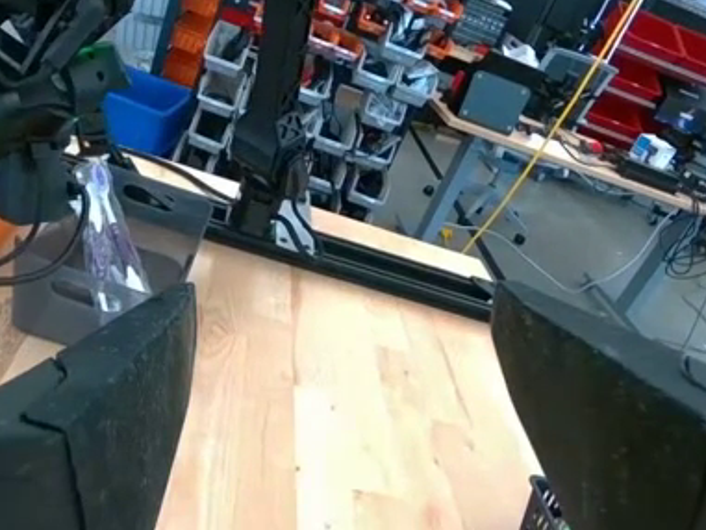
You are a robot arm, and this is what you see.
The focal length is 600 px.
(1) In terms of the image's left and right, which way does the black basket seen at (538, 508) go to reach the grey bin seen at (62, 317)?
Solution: left
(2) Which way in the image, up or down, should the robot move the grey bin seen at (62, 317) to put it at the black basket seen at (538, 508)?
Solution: down
